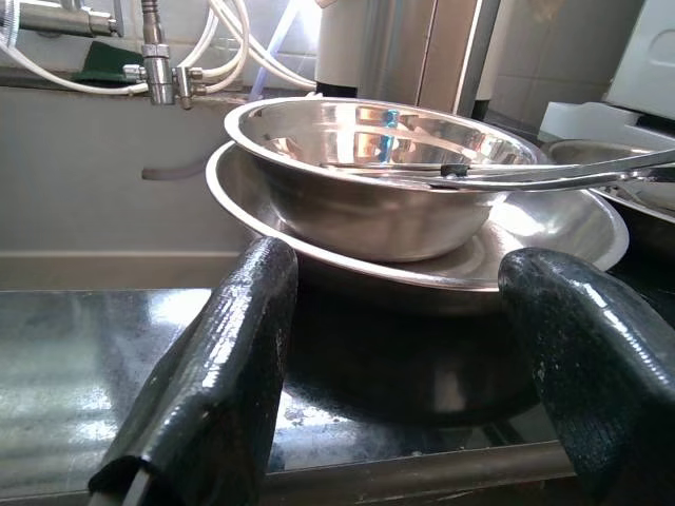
<question>Is the gap between the camera and the wider steel dish located at <527, 237> smaller than 10 cm? Reply YES or NO.</question>
<answer>NO.</answer>
<question>Quick check: how far is the spot at pixel <45, 38> from the wider steel dish located at <527, 237>?</question>
<answer>Around 54.4 cm, point to point.</answer>
<question>What's the additional depth of the spot at pixel <441, 219> compared with the spot at pixel <41, 392>?</question>
<answer>Roughly 5.2 cm.</answer>
<question>So how far away from us is the spot at pixel <169, 74> in this picture?</question>
<answer>Looks like 38.8 cm.</answer>
<question>From where this photo was taken, how far away is the spot at pixel <239, 67>?</question>
<answer>Estimated at 42.1 cm.</answer>
<question>depth from camera for the spot at pixel <368, 141></question>
<answer>Looks like 24.2 cm.</answer>
